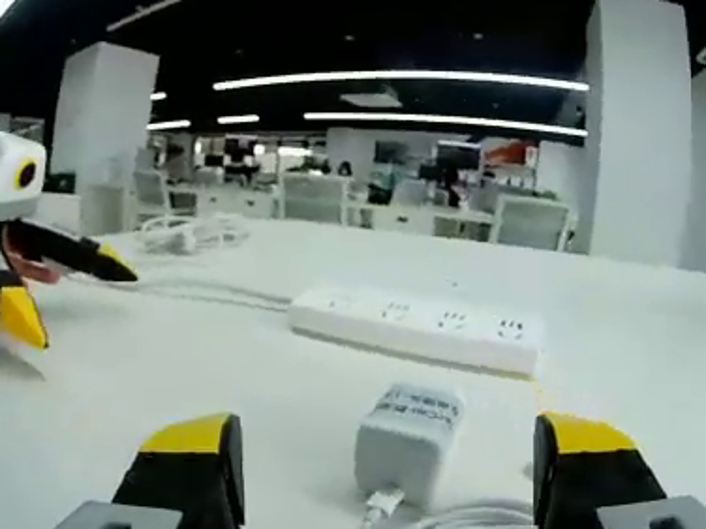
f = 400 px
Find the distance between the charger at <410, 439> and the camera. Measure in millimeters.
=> 138 millimeters
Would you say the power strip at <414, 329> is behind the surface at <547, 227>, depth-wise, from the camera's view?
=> No
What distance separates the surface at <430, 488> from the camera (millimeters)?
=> 138 millimeters
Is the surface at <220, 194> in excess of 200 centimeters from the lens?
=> Yes
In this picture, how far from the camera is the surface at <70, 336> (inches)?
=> 10.4 inches
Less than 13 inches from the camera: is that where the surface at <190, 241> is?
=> No
